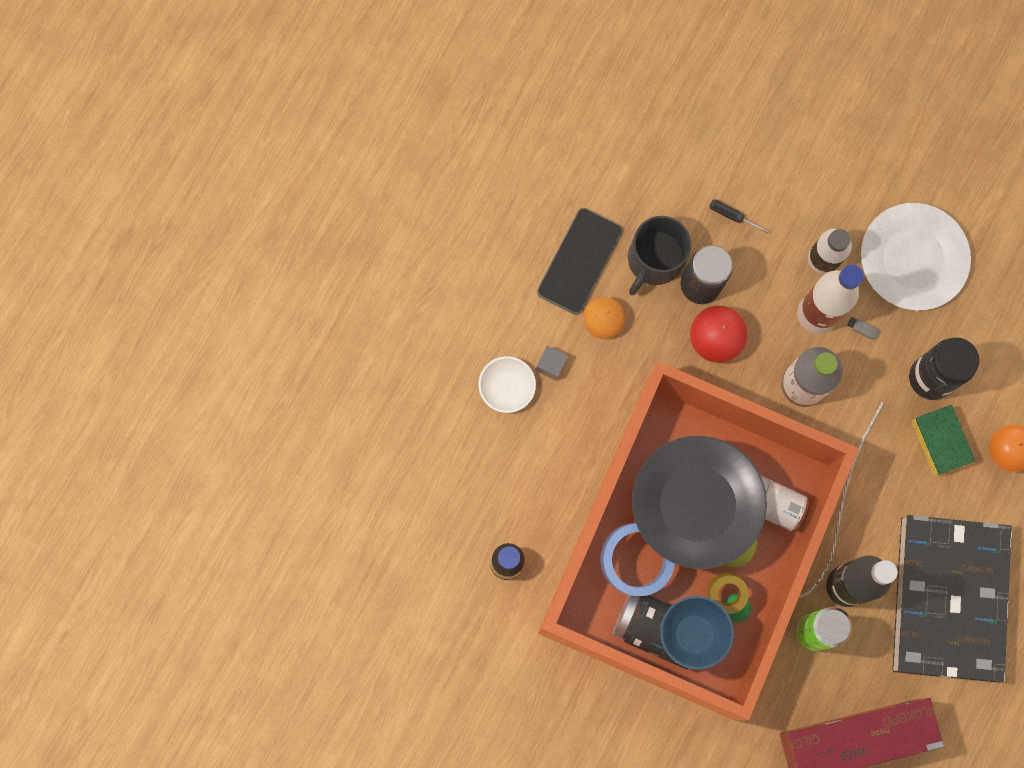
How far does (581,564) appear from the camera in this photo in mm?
2632

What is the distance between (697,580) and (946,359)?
0.462 m

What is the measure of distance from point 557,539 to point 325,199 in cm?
59.8

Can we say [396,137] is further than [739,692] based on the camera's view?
Yes

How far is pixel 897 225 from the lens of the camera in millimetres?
2737

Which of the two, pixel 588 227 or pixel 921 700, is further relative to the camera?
pixel 588 227

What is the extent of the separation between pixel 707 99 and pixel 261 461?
2.772ft

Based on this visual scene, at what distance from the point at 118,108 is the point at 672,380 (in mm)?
903

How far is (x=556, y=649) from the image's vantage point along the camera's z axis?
261.1 cm

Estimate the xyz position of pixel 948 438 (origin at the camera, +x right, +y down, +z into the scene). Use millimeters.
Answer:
(622, 78, 2661)

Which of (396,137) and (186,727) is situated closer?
(186,727)

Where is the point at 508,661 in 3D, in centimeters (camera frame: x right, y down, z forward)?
(-0.5, 38.7, 260.6)

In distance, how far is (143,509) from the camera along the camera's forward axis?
2624 millimetres

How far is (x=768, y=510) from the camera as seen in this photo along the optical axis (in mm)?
2585

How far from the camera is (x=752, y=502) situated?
8.388 feet

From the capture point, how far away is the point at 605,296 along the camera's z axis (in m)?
2.708

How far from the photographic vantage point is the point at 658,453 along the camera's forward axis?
256.6 cm
